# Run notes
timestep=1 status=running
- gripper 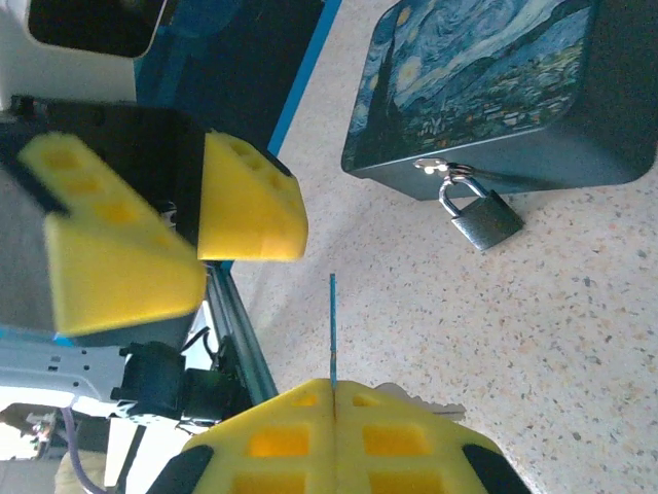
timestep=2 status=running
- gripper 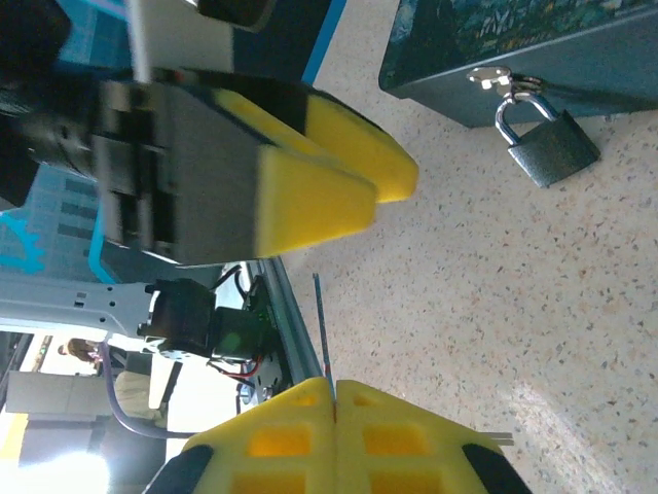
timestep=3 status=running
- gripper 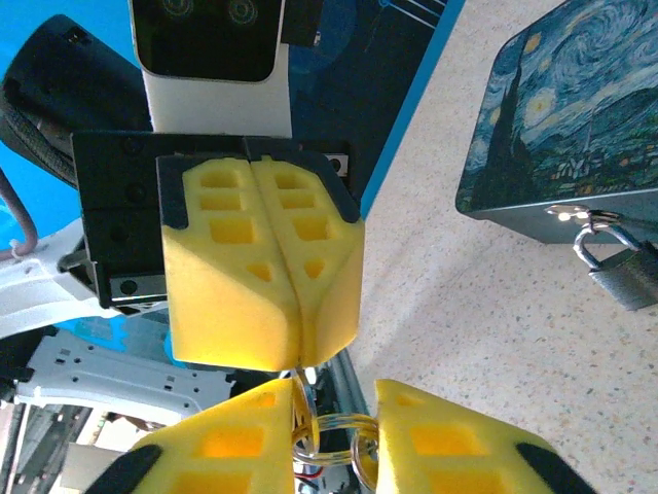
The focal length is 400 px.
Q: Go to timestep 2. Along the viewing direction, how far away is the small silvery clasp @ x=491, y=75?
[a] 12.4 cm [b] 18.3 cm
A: [b] 18.3 cm
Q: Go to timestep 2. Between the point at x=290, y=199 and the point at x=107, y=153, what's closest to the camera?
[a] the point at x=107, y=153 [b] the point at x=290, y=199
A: [b] the point at x=290, y=199
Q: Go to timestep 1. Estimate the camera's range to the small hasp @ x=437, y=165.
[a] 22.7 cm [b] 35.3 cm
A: [a] 22.7 cm
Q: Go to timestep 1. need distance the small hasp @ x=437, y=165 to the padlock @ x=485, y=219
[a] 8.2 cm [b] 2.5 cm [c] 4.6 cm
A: [c] 4.6 cm
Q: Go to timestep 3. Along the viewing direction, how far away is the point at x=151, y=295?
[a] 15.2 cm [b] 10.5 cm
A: [a] 15.2 cm
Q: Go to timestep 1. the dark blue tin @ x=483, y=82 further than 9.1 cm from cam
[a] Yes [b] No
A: [a] Yes
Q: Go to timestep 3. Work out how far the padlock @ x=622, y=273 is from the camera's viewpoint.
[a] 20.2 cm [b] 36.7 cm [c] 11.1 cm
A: [a] 20.2 cm
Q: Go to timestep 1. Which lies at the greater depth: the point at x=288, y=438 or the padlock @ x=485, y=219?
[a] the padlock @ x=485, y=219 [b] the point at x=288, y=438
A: [a] the padlock @ x=485, y=219
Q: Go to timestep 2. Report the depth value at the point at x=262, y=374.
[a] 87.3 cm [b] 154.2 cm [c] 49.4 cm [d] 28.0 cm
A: [c] 49.4 cm
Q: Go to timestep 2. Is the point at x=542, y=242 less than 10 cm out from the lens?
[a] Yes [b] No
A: [b] No
